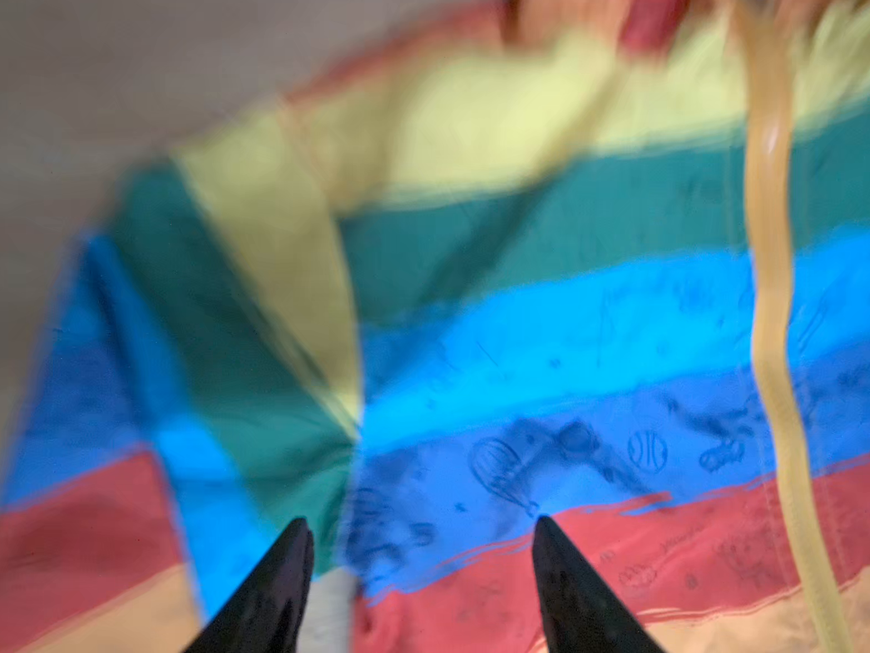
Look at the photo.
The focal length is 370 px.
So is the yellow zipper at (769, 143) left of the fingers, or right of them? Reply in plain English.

Aligning the TCP with the yellow zipper at (769, 143) requires a shift to the right.

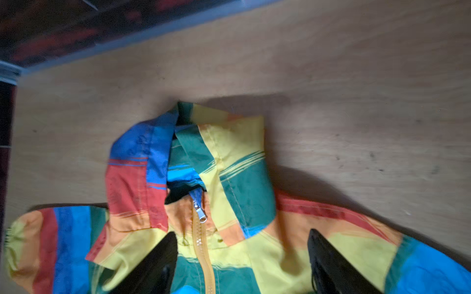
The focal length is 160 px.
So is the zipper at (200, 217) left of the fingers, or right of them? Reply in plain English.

Aligning the TCP with the zipper at (200, 217) requires a shift to the left.

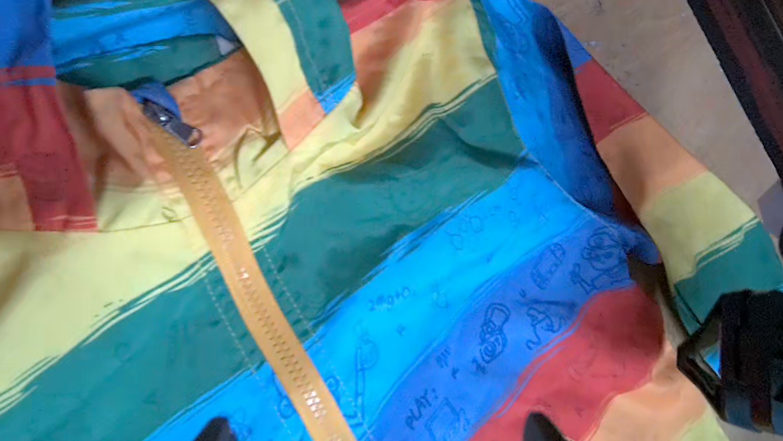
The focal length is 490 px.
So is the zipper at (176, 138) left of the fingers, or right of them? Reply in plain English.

Aligning the TCP with the zipper at (176, 138) requires a shift to the left.

